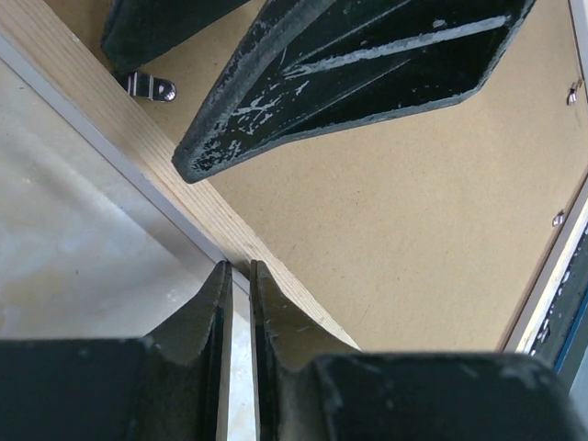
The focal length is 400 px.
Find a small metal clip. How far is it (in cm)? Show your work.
Pixel: (143, 86)
Edges: (122, 80), (175, 93)
Span in pixels = √((175 − 122)² + (93 − 80)²) = 55 px
Real span ≈ 1.8 cm
Depth = focal length × real span ÷ span in pixels = 400 × 1.8 ÷ 55 = 13.1 cm
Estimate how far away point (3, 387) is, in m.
0.031
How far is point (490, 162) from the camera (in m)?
0.264
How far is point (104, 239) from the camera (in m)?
0.139
